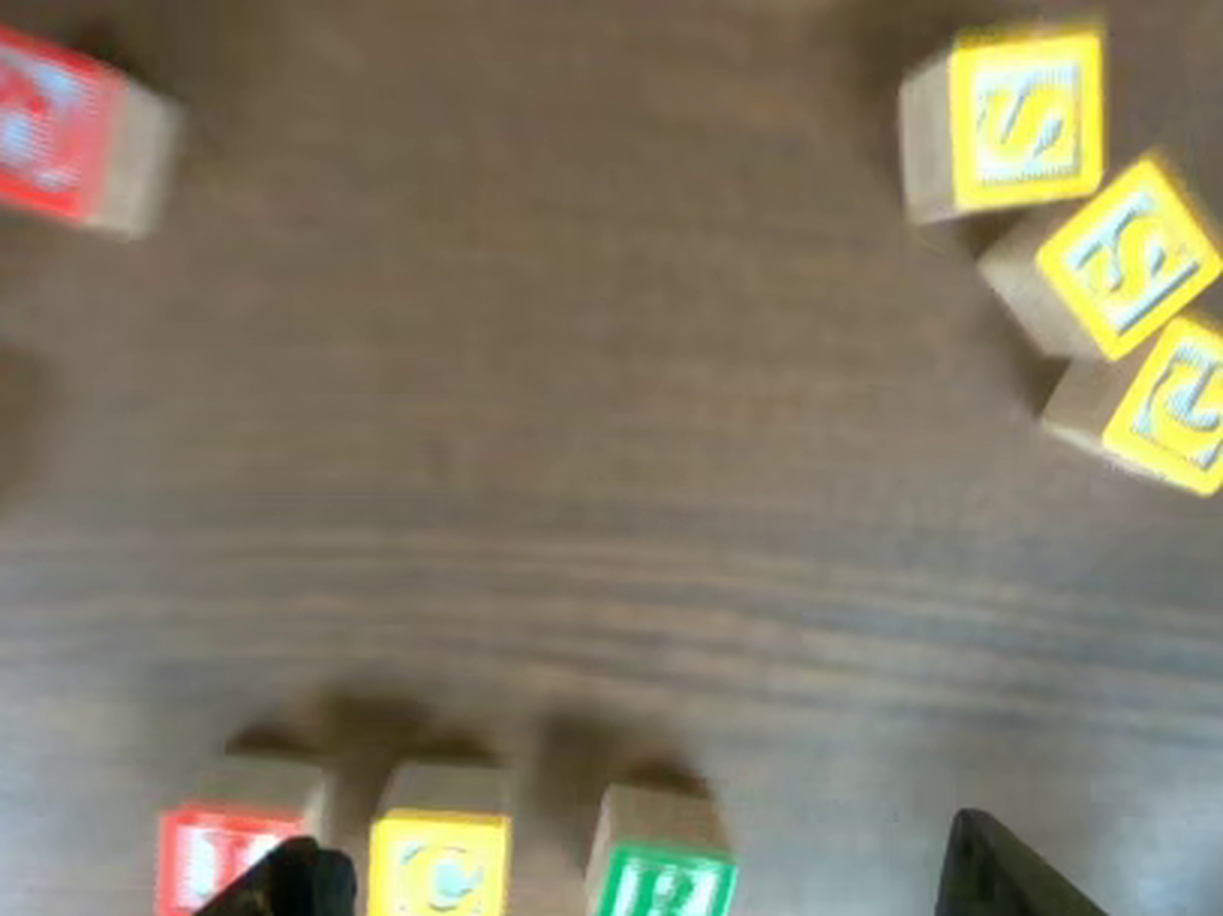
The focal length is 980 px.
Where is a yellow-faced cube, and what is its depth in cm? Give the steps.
Position in the image: (1167, 409)
Edges: (1127, 465), (1204, 325)
Span in the image = sqrt((1204 - 1127)^2 + (465 - 325)^2) = 160 px
Real span ≈ 3.3 cm
Distance = focal length * real span / span in the image = 980 * 3.3 / 160 = 20.2 cm
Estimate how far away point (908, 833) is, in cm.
26.5
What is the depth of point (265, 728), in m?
0.251
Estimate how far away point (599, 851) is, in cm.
24.9
